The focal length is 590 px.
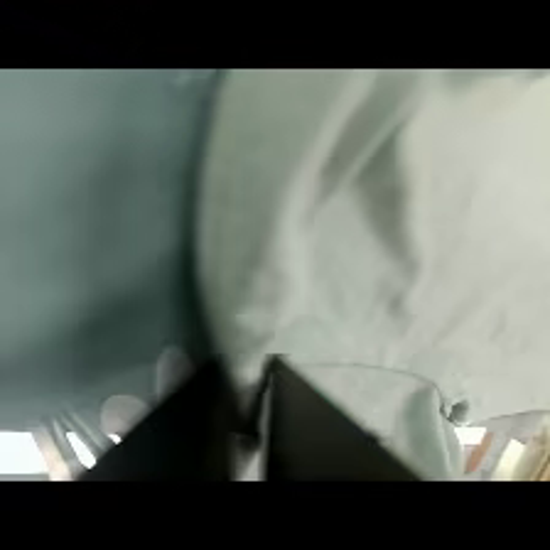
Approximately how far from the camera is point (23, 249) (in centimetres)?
12.6

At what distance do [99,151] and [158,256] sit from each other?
0.107 ft

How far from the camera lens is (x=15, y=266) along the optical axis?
12.6cm

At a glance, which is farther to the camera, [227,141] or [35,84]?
[227,141]

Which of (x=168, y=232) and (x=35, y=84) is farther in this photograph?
(x=168, y=232)

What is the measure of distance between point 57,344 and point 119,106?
0.057m

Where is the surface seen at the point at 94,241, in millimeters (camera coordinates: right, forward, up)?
(-38, 137, 10)

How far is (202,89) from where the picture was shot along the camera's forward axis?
0.141 meters

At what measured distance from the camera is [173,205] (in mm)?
148

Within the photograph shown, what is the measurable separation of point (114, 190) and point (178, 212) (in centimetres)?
2.0

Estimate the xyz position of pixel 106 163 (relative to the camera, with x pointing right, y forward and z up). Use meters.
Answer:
(-0.033, 0.131, 0.027)

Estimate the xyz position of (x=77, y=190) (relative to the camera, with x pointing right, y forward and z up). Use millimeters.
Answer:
(-39, 129, 21)

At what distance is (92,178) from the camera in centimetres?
13.0

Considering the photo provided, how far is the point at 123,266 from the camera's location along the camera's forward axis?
14.5 centimetres

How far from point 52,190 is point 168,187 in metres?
0.030

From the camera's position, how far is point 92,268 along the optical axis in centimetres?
13.9

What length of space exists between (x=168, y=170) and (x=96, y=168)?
0.063 ft

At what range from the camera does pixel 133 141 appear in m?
0.134

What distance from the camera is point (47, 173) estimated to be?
0.123 metres

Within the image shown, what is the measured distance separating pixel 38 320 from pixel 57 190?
0.031 m
